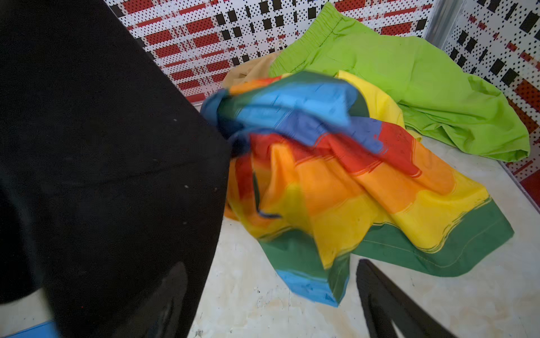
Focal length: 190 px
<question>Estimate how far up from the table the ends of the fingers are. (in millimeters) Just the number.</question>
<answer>219</answer>
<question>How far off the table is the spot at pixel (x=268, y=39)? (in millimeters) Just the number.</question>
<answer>89</answer>
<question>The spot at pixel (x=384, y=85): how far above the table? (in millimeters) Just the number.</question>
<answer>60</answer>
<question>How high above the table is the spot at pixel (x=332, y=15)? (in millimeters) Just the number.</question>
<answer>121</answer>
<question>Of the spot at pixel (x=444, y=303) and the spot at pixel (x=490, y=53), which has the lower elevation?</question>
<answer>spot at pixel (x=444, y=303)</answer>
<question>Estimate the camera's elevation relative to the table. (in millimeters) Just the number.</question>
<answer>323</answer>
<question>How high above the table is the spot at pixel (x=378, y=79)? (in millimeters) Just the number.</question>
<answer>69</answer>
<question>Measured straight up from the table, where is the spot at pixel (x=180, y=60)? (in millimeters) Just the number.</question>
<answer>91</answer>
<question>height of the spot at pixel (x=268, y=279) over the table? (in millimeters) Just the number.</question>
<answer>0</answer>
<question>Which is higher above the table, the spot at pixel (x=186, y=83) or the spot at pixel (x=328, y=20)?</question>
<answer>spot at pixel (x=328, y=20)</answer>
